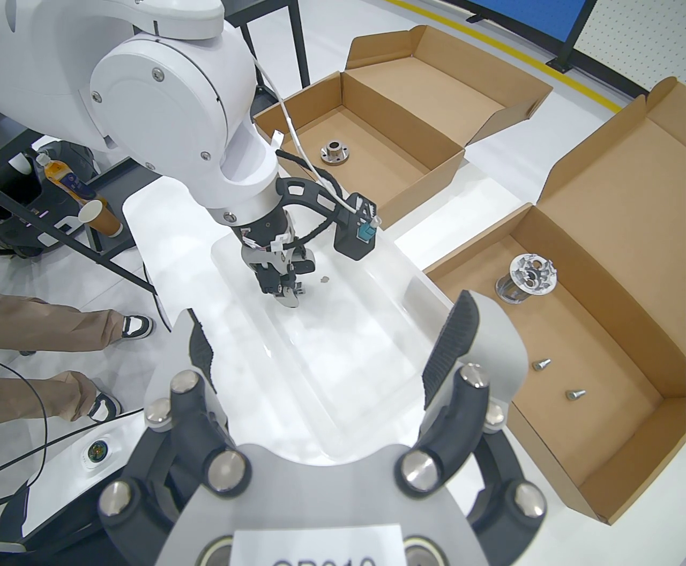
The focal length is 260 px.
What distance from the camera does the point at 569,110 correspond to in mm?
1192

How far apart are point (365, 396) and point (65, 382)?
3.894 feet

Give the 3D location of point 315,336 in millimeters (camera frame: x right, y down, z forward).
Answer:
(-32, 83, 369)

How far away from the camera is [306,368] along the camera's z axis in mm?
353

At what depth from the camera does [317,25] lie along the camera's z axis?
5.291ft

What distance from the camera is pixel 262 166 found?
20.7 cm

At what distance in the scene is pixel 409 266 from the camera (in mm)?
302

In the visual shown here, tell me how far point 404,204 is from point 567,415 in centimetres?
35.0

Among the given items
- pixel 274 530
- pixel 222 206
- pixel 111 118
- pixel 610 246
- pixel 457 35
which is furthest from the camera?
pixel 457 35

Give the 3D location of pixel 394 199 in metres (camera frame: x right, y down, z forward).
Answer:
(0.082, -0.115, 0.373)

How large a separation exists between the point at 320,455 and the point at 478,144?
56.62 inches

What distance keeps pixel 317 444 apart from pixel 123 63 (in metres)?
0.38

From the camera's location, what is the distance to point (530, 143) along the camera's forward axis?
116.6 centimetres

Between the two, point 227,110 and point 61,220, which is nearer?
point 227,110

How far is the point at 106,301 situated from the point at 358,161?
4.643ft

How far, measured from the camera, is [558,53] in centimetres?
123.4

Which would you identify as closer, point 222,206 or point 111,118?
point 111,118

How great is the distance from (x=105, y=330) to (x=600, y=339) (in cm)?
146.9

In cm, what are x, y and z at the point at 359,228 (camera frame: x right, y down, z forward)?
(2.1, -4.9, 25.4)

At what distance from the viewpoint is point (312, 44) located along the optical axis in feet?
5.00

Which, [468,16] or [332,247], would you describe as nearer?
[332,247]

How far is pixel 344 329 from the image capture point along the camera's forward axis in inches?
14.53

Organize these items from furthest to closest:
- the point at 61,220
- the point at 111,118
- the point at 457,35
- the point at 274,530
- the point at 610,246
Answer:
the point at 457,35, the point at 61,220, the point at 610,246, the point at 111,118, the point at 274,530
